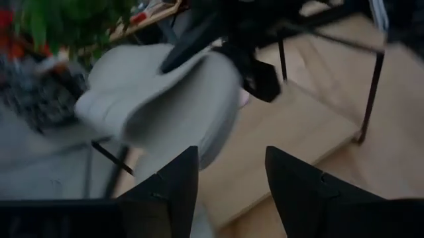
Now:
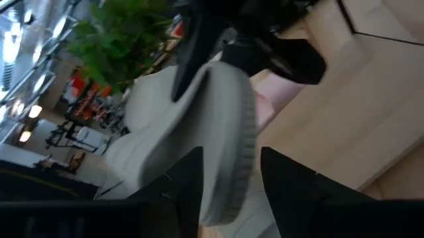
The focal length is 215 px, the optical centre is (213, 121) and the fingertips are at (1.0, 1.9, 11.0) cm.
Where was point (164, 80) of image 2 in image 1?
[149, 54]
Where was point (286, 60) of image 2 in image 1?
[253, 77]
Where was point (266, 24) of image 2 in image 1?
[252, 43]
